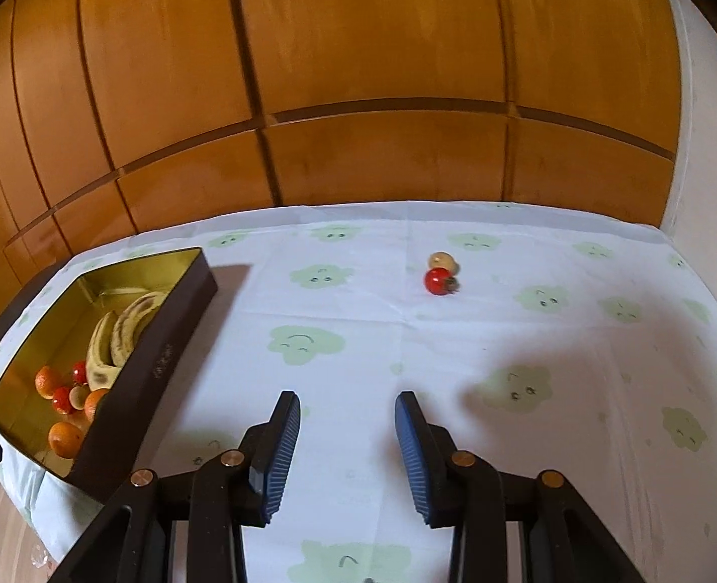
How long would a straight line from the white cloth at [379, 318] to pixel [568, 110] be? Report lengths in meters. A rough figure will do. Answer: 0.44 meters.
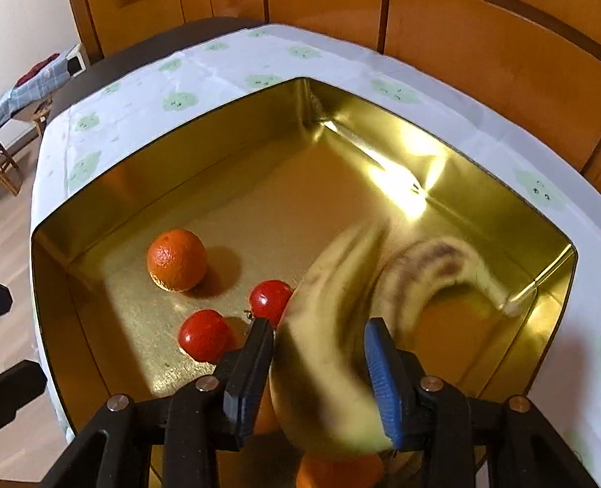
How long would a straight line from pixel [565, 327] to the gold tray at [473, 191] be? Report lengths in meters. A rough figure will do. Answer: 0.13 meters.
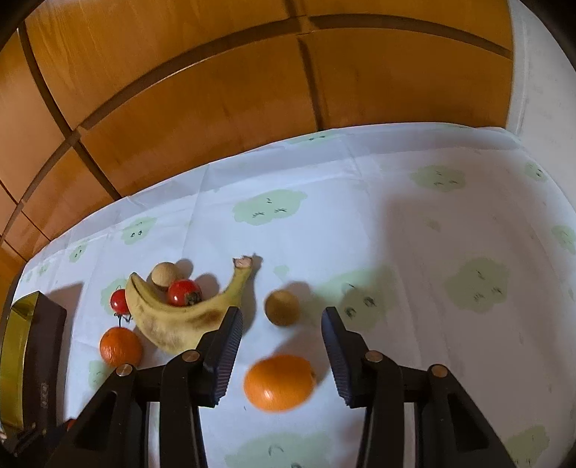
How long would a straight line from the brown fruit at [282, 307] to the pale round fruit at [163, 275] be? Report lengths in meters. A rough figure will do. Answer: 0.11 meters.
